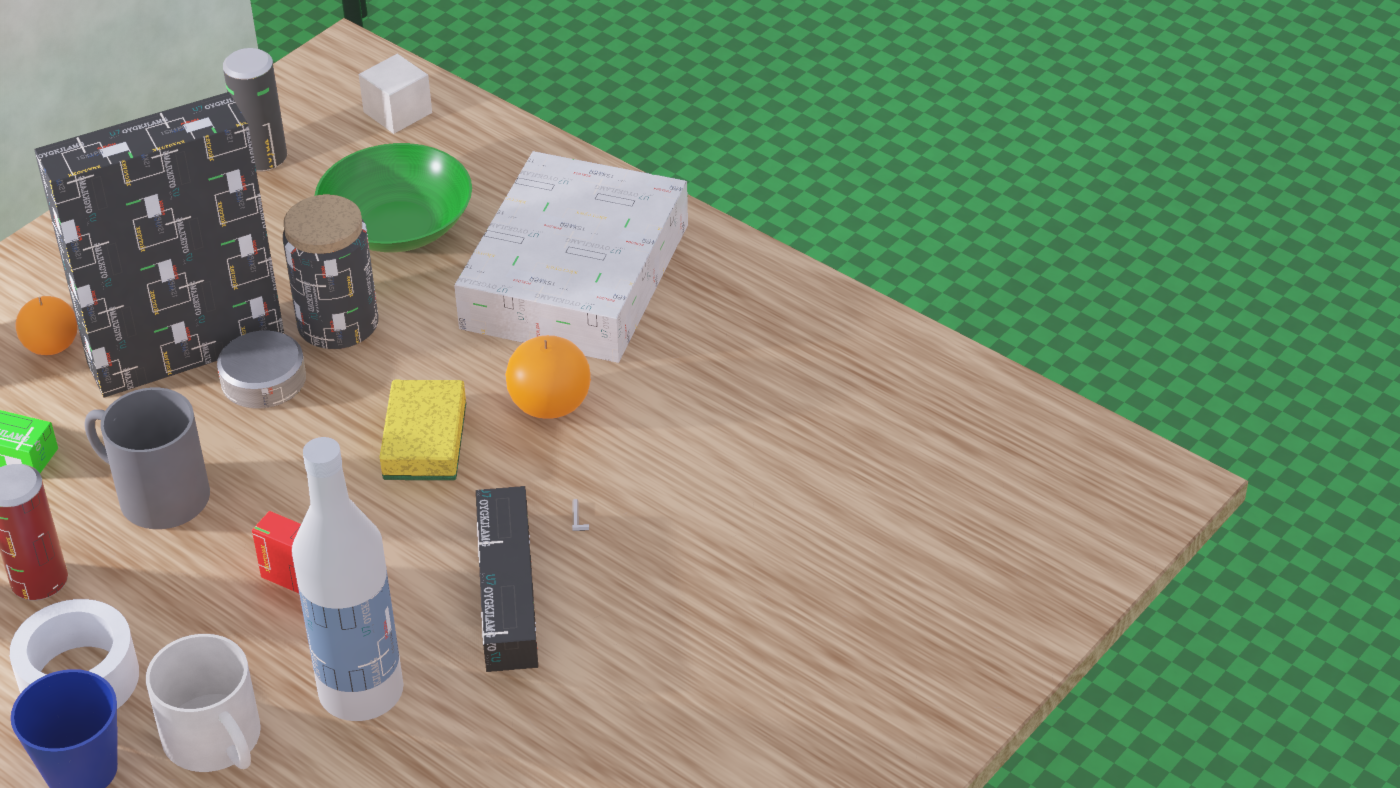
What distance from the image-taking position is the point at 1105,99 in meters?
4.258

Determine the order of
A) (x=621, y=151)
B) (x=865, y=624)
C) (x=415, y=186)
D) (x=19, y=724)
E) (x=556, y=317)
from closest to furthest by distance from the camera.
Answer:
(x=19, y=724) < (x=865, y=624) < (x=556, y=317) < (x=415, y=186) < (x=621, y=151)

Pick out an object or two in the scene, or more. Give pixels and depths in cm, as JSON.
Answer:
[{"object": "hex key", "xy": [576, 517], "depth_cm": 243.1}, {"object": "box", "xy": [573, 255], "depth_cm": 261.8}]

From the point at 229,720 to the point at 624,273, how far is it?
665mm

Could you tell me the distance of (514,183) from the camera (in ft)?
8.868

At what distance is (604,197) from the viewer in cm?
268.4

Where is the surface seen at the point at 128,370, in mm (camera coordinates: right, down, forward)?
(-570, -23, 2557)

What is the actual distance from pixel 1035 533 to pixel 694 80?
6.676 ft

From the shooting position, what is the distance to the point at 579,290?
257.9 cm

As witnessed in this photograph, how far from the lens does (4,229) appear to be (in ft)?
9.847

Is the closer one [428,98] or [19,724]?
[19,724]

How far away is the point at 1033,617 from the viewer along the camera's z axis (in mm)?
2339

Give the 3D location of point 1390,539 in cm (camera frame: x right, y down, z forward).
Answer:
(95.2, 20.1, 353.6)

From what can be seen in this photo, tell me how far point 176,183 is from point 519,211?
1.269ft

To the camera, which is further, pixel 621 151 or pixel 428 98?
pixel 621 151

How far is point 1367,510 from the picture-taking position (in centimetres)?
357.6

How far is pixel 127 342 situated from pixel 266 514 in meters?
0.293

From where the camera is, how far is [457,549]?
2.410 meters
